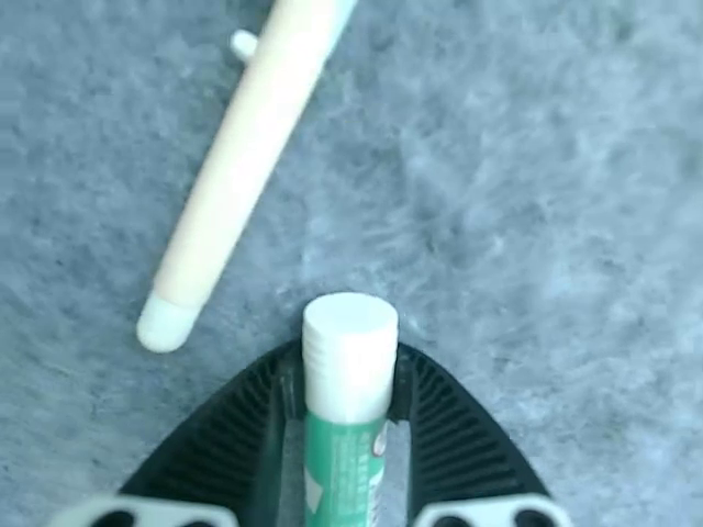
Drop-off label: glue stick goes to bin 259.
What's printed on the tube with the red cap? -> Its cap is white, not red.
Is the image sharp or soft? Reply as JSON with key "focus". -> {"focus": "soft"}
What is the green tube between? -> The green tube is between the two black gripper fingers.
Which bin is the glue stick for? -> The glue stick goes to bin 259.
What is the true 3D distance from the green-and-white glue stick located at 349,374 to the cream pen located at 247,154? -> 1.9 inches
